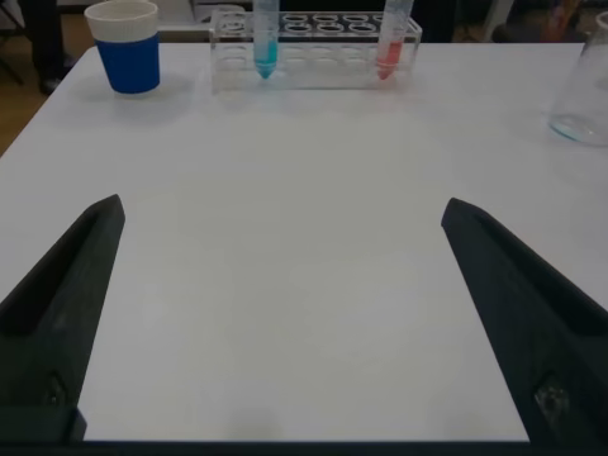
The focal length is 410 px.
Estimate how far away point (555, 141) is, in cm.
41.6
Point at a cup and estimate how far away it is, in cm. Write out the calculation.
Pixel: (138, 61)
Opposite edges: (97, 47), (157, 46)
Span in the image = sqrt((157 - 97)**2 + (47 - 46)**2) = 60 px
Real span ~ 6.3 cm
Distance from the camera = focal length * real span / span in the image = 410 * 6.3 / 60 = 43.0 cm
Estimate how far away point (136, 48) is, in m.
0.439
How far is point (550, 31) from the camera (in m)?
1.291
